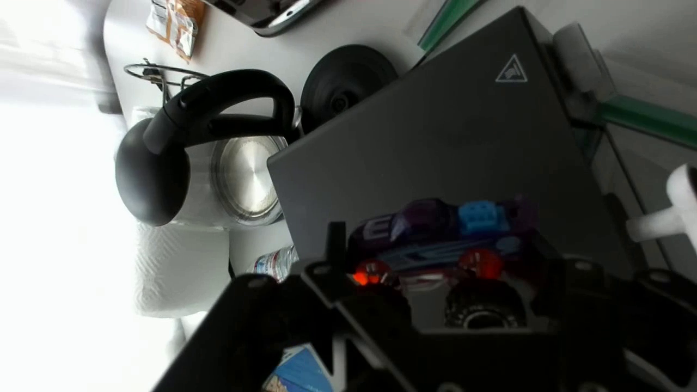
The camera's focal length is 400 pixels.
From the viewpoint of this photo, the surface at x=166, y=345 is 71 centimetres away.
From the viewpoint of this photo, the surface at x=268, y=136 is 52 centimetres away.
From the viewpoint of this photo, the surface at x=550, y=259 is 13 centimetres away.
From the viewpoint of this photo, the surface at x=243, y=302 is 11 centimetres away.
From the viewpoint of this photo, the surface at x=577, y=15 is 37 centimetres away.
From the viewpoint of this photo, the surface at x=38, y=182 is 64 centimetres away.
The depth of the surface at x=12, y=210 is 61 centimetres.
